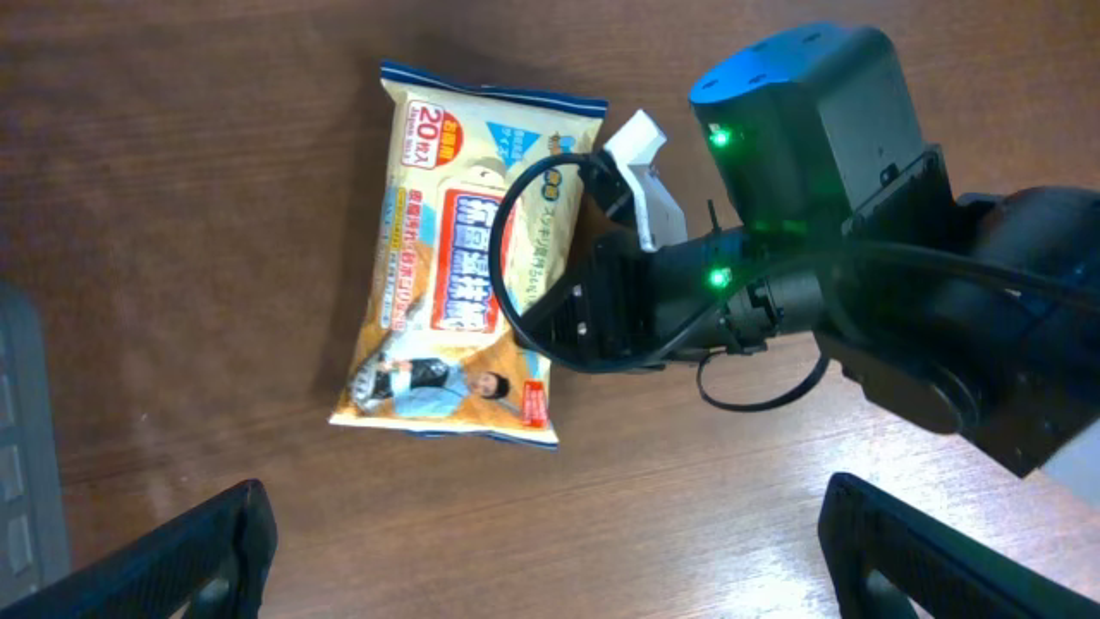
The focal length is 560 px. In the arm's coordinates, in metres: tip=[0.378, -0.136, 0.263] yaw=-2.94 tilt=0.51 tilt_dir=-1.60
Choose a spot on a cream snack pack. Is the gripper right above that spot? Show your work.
Cream snack pack: pixel (444, 379)
Going straight down, the gripper lands at: (500, 384)
Gap right in the picture ~ -0.033 m
Gap up in the picture ~ 0.003 m
Picture right, in the arm's axes = (cos(yaw), sin(yaw)) = (cos(-2.94), sin(-2.94)) = (-0.980, -0.200)
Picture up, in the arm's axes = (-sin(yaw), cos(yaw)) = (0.200, -0.980)
Move = gap right * picture right + gap up * picture up = -0.033 * (-0.980, -0.200) + 0.003 * (0.200, -0.980) = (0.033, 0.004) m
Target = tip + move = (0.378, -0.136) + (0.033, 0.004) = (0.411, -0.132) m
Distance to move = sqrt(0.033**2 + 0.004**2) = 0.033 m
Lined up (within 0.02 m)? 0.033 >= 0.02, so no
